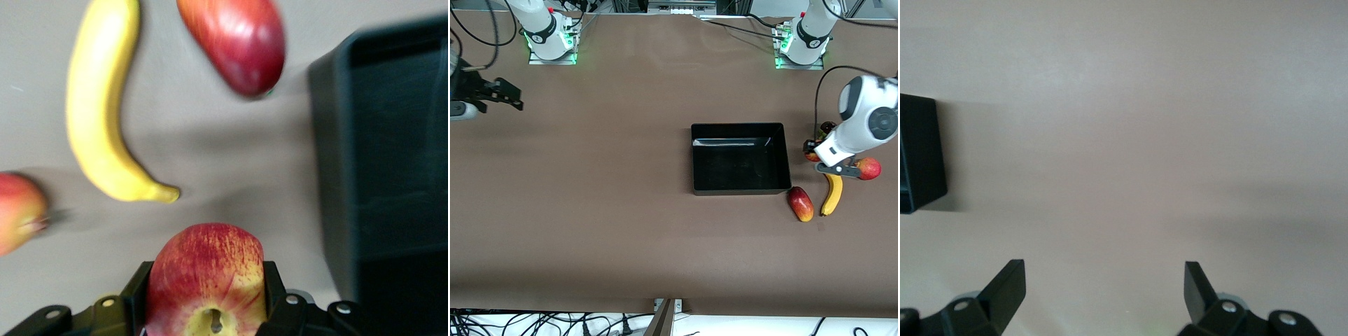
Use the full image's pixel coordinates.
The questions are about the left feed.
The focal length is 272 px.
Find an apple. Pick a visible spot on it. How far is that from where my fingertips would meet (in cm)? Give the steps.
Where the fingertips would meet: pixel (209, 273), depth ≈ 16.4 cm
Apple: pixel (207, 276), depth ≈ 13.2 cm
Ahead = object depth − fingertip depth = 13.2 − 16.4 = -3.2 cm
Right of the fingertips ≈ 0.1 cm
Down from the fingertips ≈ -1.1 cm
Straight-line distance = √(ahead² + right² + down²) = √((-3.2)² + 0.1² + (-1.1)²) = 3.4 cm
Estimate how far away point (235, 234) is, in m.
0.157
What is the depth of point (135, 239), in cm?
30.3
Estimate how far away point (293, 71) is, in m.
0.246
